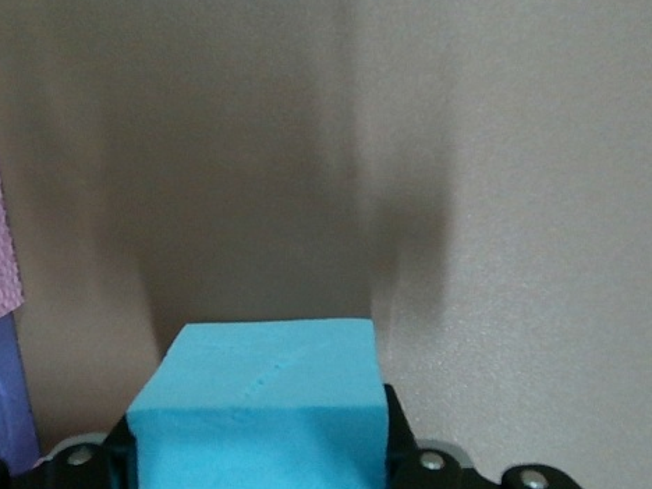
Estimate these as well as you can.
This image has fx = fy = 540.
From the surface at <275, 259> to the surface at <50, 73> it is 0.089 m.
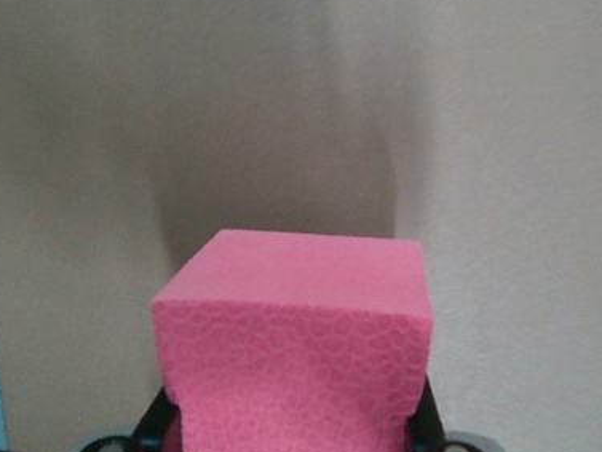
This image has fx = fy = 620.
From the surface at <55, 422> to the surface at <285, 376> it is 0.131 m.
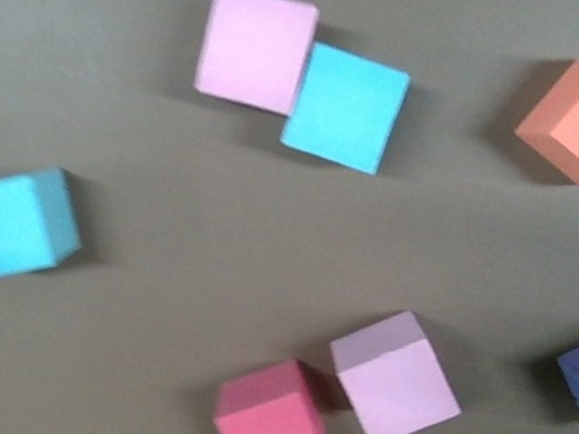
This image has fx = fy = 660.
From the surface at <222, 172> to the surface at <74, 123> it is 0.110 m.
